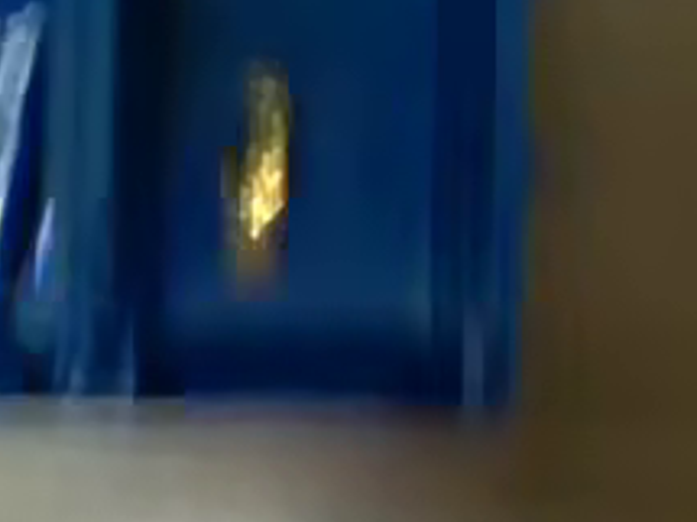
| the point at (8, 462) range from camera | 0.30 m. |
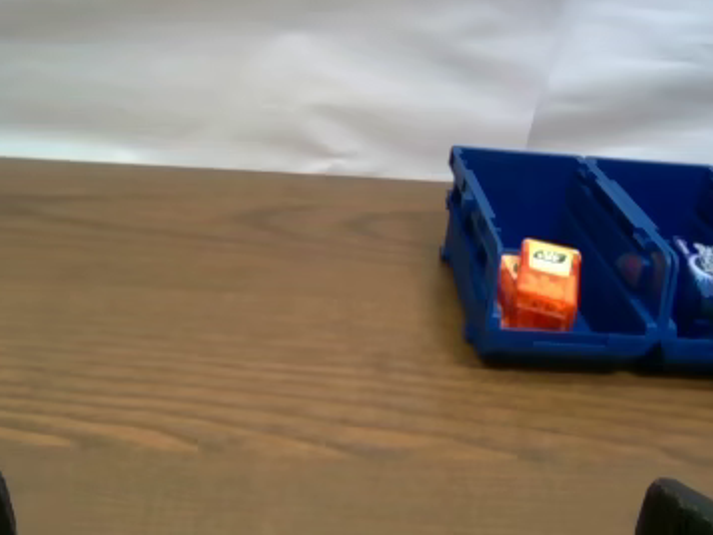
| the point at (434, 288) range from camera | 0.48 m. |
